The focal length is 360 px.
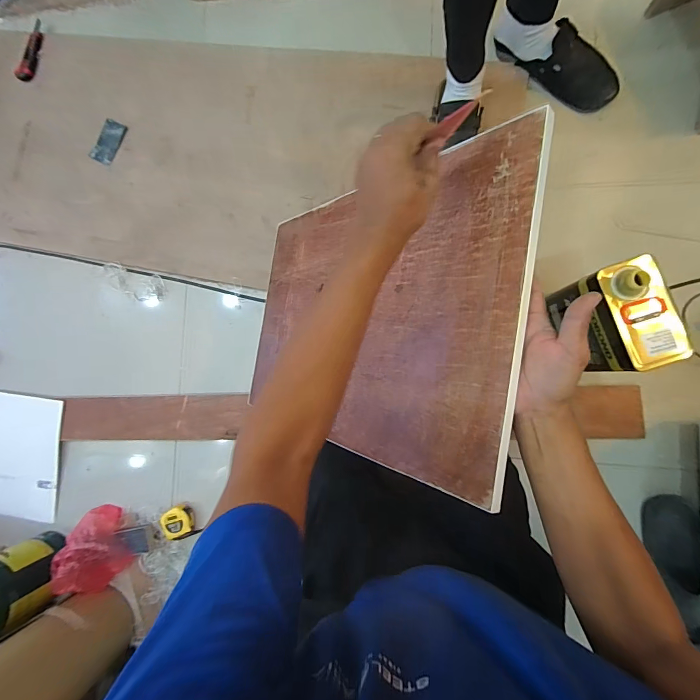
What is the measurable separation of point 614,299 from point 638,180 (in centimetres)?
46.1

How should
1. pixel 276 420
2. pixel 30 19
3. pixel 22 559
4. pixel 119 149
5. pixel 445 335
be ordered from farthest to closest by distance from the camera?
pixel 30 19
pixel 119 149
pixel 22 559
pixel 445 335
pixel 276 420

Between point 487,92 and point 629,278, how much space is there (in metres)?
0.553

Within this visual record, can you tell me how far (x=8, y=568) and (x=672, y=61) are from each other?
71.39 inches

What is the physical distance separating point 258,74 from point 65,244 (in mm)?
661

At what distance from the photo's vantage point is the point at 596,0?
31.38 inches

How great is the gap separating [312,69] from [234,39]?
0.929 ft

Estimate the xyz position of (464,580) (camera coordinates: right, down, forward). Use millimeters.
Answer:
(135, 272, 423)

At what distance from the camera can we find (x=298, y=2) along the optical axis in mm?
914

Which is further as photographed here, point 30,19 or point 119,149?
point 30,19

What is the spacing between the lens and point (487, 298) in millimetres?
405

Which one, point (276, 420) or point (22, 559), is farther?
point (22, 559)

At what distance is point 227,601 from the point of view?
22.6cm

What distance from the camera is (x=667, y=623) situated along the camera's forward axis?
30.7 cm

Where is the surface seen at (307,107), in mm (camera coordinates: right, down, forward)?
(-103, -588, 871)

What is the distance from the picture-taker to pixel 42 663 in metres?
0.685

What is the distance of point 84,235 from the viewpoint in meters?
0.939

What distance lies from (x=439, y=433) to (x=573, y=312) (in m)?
0.191

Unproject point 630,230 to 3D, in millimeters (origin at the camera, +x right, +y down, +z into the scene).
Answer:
(627, -266, 804)

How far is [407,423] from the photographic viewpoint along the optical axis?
0.469 m

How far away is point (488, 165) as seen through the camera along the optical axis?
16.91 inches

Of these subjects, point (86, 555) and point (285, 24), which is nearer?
point (86, 555)

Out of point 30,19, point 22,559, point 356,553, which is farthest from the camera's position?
point 30,19
